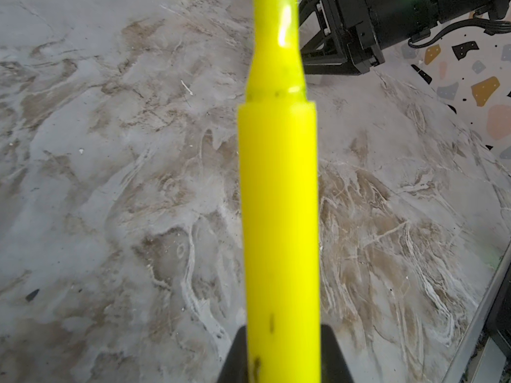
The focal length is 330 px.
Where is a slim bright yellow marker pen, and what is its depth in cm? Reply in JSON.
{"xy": [278, 113], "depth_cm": 5.4}
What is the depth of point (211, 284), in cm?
21.3
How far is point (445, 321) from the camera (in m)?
0.295
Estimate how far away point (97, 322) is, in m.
0.173
